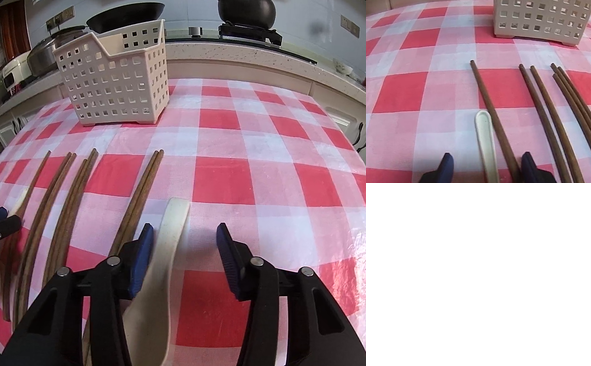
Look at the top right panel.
(1) Camera-to-single chopstick located at (x=496, y=124) range? Give it in cm.
Solution: 15 centimeters.
(2) Check whether the distance from the camera to the checked worktop located at (x=399, y=93) is below 40 centimeters. Return a boolean.
Solution: True
(3) Is point (x=515, y=131) more in the foreground than point (x=459, y=50)? Return a boolean.
Solution: True
(4) Straight-line distance, point (x=389, y=144) to the checked worktop located at (x=399, y=93)? Give it in cm.
Solution: 6 centimeters.
(5) Next: point (x=389, y=144) or point (x=552, y=177), which is closer to the camera?
Solution: Point (x=552, y=177).
(6) What's the depth to point (x=411, y=1)? Give it in cm.
Solution: 38 centimeters.
(7) Could you estimate how far point (x=517, y=127) is from the camera? Give it in cm.
Solution: 15 centimeters.
